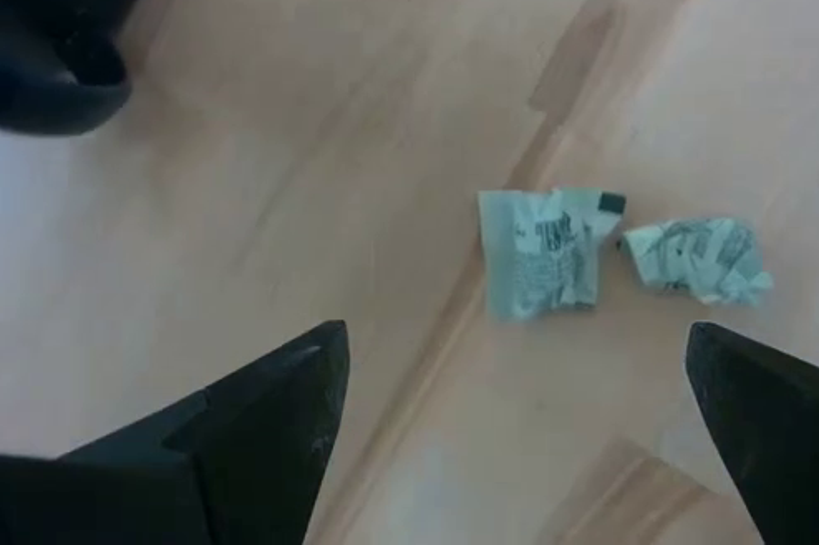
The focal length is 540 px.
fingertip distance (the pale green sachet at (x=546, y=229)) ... 5 centimeters
